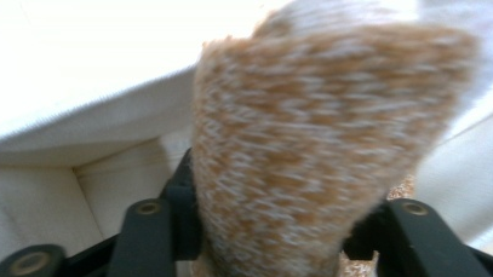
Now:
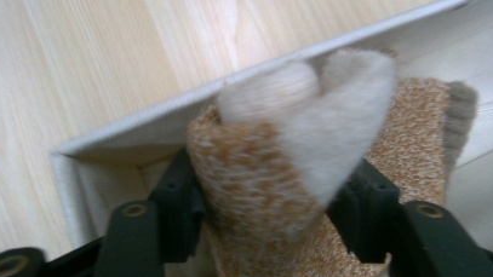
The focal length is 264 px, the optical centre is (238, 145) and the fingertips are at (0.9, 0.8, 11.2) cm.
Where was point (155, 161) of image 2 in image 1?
[99, 159]
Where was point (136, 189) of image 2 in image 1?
[71, 201]
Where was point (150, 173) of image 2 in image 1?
[93, 176]
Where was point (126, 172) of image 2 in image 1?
[56, 176]
